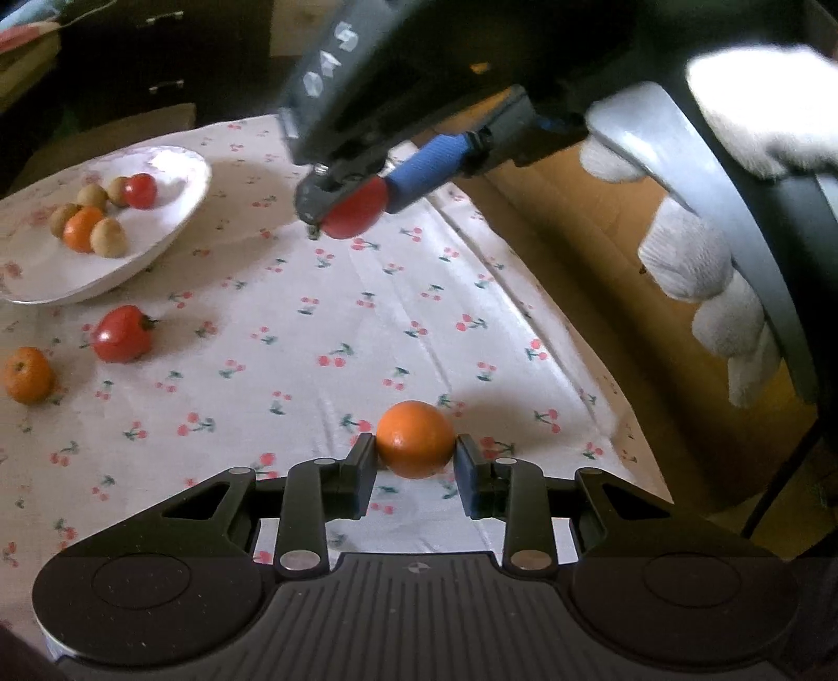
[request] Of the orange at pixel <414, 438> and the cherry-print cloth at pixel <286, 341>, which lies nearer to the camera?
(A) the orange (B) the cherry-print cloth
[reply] A
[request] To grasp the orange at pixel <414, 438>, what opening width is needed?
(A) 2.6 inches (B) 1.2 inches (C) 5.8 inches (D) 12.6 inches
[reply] B
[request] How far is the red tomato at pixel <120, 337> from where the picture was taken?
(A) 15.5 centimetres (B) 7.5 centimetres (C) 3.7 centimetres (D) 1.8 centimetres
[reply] A
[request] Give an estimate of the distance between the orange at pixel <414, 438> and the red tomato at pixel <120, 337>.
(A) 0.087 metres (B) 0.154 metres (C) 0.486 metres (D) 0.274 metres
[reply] B
